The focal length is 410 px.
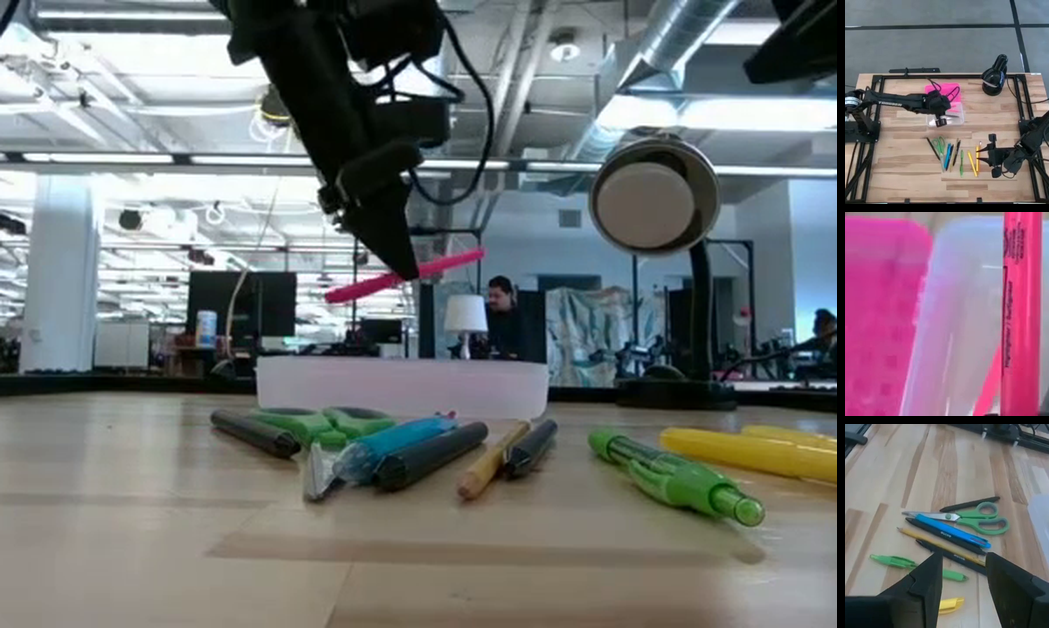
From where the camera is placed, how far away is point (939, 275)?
8.50 inches

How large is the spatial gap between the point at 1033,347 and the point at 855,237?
0.591 ft

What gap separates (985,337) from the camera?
0.734 feet

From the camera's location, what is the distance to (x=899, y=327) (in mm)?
244

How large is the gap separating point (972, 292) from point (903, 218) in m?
0.076

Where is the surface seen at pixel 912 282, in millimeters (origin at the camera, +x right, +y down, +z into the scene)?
(-20, -18, 250)

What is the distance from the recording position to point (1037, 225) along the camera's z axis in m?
0.101

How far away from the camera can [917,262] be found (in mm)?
251

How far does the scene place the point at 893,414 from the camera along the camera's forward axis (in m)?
0.229

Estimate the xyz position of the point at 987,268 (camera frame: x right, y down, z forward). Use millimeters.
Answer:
(23, -25, 232)

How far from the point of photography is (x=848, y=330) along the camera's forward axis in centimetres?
25.5

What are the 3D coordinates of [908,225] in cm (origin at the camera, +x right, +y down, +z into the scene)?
(-2.0, -4.7, 23.0)

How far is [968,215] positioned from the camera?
0.260 m

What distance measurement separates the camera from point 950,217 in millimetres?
263
